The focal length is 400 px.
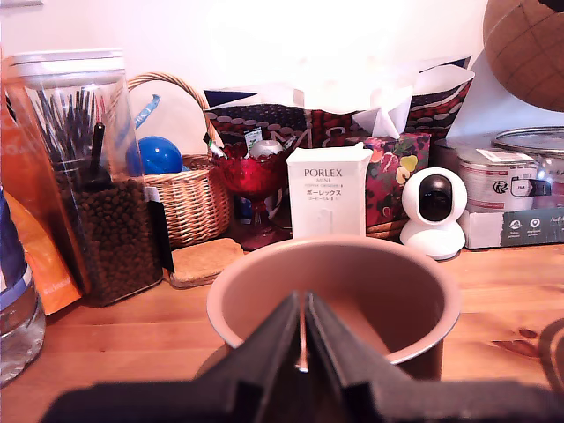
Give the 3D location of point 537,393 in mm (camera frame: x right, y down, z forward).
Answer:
(34, 25, 54)

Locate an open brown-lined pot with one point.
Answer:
(256, 282)

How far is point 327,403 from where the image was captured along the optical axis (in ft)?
0.302

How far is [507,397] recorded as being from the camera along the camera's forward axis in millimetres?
54

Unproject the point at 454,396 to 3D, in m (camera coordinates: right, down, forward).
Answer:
(0.023, 0.025, 0.054)

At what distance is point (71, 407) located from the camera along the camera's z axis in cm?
5.5

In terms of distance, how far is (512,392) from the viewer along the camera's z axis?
5.4 cm

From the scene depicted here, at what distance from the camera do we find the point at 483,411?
52 mm

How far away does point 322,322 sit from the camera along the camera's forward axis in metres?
0.106

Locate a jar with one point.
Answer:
[96,175]

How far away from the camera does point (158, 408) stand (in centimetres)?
5.4

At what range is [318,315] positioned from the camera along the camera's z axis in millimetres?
110
